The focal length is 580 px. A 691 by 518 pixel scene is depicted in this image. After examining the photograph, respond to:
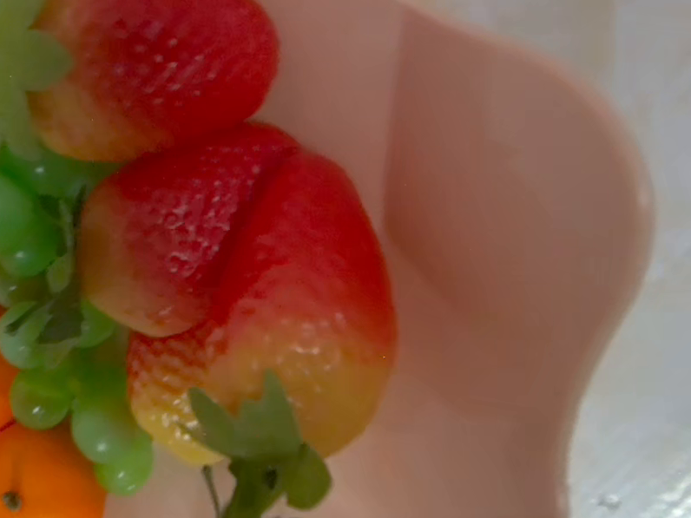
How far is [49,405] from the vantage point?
15.9 centimetres

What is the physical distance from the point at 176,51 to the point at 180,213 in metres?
0.032

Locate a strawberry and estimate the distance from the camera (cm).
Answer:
[269, 325], 11.6 cm

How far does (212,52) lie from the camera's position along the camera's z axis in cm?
12.0

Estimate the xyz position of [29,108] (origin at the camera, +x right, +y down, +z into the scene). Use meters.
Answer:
(-0.066, -0.030, 0.110)

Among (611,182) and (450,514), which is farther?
(450,514)

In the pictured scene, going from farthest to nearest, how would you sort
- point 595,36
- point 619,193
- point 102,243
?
point 595,36, point 102,243, point 619,193

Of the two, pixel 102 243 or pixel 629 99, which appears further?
pixel 629 99

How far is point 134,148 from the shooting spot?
122 millimetres

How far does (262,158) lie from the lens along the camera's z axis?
130mm

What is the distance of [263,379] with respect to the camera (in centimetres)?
11.6

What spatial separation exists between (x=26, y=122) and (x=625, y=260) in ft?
0.356

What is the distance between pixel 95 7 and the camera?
0.107m

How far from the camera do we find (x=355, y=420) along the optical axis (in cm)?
12.4

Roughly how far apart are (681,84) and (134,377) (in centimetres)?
14.5

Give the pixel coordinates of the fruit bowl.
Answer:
(532,233)

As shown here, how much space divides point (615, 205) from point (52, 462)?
152mm

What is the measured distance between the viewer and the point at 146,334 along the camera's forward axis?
0.450ft

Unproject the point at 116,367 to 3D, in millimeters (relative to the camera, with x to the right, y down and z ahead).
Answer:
(-68, 31, 165)
